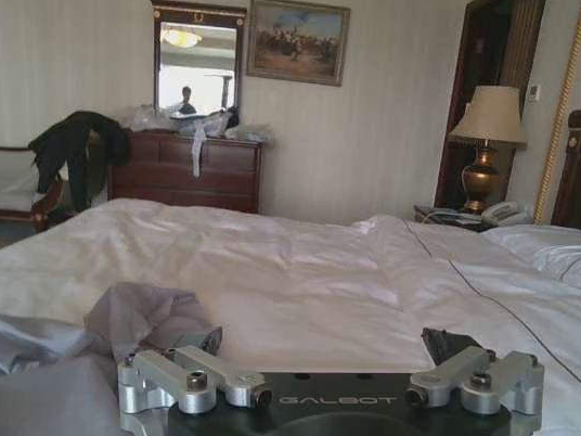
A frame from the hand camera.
The photo places the spot at column 73, row 60 at a depth of 3.61 meters.
The direct distance between the spot at column 320, row 179 and the spot at column 103, row 165 works out to 1.78 meters.
The distance from the camera to the spot at column 320, row 179 is 3.83 meters.
